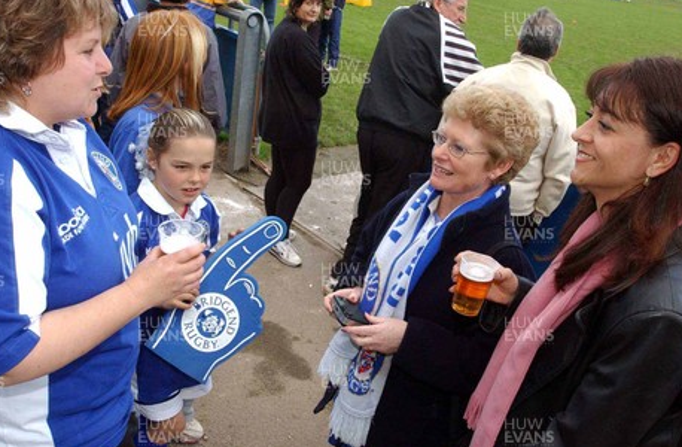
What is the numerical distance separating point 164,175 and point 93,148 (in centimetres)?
77

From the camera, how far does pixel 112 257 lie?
1637 millimetres

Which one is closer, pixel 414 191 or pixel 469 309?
pixel 469 309

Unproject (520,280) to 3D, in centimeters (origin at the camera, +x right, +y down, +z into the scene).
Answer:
(62, 20, 214)

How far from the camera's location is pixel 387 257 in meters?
2.39

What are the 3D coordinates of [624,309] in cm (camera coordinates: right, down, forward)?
(65, 20, 142)

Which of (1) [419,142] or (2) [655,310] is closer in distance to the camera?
(2) [655,310]

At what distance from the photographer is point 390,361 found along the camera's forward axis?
90.3 inches

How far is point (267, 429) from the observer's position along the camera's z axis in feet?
11.2

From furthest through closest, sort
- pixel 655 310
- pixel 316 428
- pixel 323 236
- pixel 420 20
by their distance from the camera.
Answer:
1. pixel 323 236
2. pixel 420 20
3. pixel 316 428
4. pixel 655 310

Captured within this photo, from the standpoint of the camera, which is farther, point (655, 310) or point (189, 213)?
point (189, 213)

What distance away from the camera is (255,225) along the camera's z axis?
7.40 feet

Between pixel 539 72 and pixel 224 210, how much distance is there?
2.97m

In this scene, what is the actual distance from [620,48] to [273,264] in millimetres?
17071

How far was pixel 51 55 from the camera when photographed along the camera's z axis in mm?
1488

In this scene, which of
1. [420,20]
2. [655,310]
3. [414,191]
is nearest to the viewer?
[655,310]

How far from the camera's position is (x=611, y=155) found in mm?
1610

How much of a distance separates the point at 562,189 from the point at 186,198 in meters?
2.55

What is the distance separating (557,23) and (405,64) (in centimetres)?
103

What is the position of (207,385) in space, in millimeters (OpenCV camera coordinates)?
(-548, 666, 2584)

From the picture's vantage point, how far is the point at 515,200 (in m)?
4.06

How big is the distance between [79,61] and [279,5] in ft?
49.9

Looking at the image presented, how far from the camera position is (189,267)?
66.8 inches
